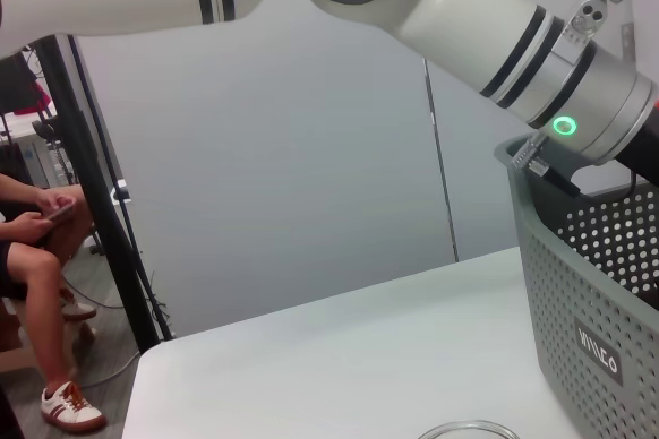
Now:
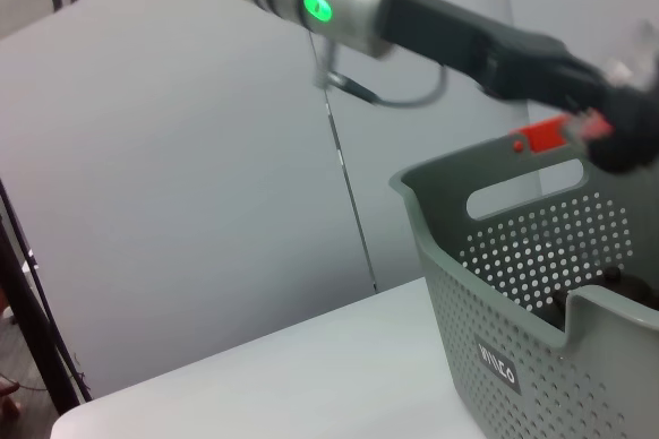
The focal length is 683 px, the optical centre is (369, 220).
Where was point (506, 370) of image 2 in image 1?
[609, 359]
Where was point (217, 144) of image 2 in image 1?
[313, 98]
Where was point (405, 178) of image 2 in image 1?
[511, 149]
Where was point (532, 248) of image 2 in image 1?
[635, 232]
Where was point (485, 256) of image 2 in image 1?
[583, 236]
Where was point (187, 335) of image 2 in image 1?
[268, 283]
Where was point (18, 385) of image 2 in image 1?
[96, 311]
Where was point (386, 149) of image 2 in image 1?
[481, 115]
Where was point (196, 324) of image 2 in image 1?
[277, 273]
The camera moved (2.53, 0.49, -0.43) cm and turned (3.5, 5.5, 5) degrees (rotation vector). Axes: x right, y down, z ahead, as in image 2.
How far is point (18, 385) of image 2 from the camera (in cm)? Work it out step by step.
Same point in image 1: (96, 311)
Lens distortion: small
With the camera's turn undone = (96, 311) rotated by (-3.5, -5.5, -5) degrees = (25, 387)
Shift in x = 25 − 18 = 7 px, too small to triangulate
Depth by eye ≈ 249.5 cm
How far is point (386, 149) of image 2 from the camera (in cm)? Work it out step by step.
Same point in image 1: (481, 115)
Lens distortion: small
With the camera's turn undone = (481, 115) rotated by (-3.5, -5.5, -5) degrees = (406, 152)
Shift in x = 406 − 386 = 20 px
Pixels from centre = 406 − 369 = 37 px
Depth = (focal length × move right − pixels from centre × move ahead) / shift = (683 × 2.53 − 37 × (-0.43)) / 20 = (1727.99 − (-15.91)) / 20 = 1743.9 / 20 = 87.2 cm
